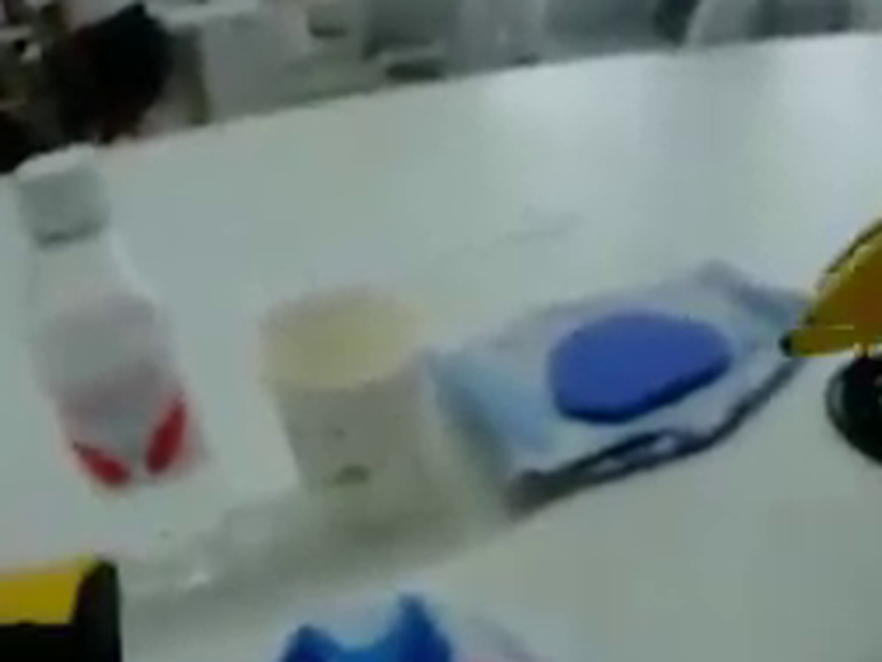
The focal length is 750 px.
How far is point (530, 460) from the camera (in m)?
0.310
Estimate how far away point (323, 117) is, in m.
0.958
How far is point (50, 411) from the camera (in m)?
0.358
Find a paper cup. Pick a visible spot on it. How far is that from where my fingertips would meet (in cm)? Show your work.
Where the fingertips would meet: at (534, 540), depth ≈ 12.4 cm
Paper cup: at (344, 362), depth ≈ 28.3 cm
Forward = object depth - fingertip depth = 28.3 - 12.4 = 15.9 cm
Right of the fingertips ≈ -7.8 cm
Down from the fingertips ≈ -0.7 cm
Total distance = sqrt(forward^2 + right^2 + down^2) = sqrt(15.9^2 + (-7.8)^2 + (-0.7)^2) = 17.7 cm
